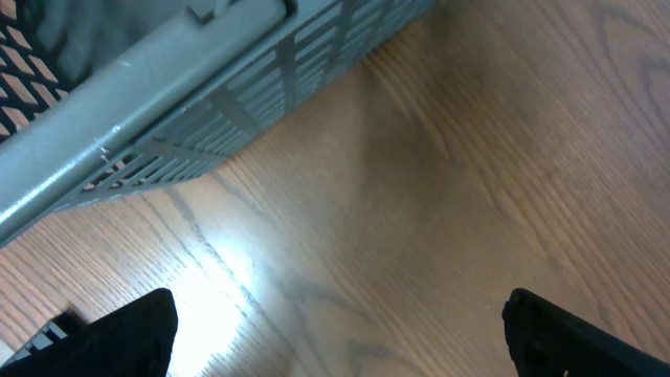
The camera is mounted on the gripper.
How far do you reckon the point at column 373, row 101 is from the point at column 29, row 39 (centimeters)? Digits only.
Answer: 33.6
For this image, determine the depth of the point at column 373, row 101. I need it in centimeters. Digits only.
Answer: 37.0
Looking at this photo, is the point at column 645, row 342 farther from the camera than the point at column 40, row 106?
Answer: yes
If I'm looking through this camera, how far away is the point at column 426, row 18 (centimeters)? Digits only.
Answer: 37.6
camera to the point at column 29, row 39 distance pls
I need it in centimeters. Digits only.
Answer: 31.8
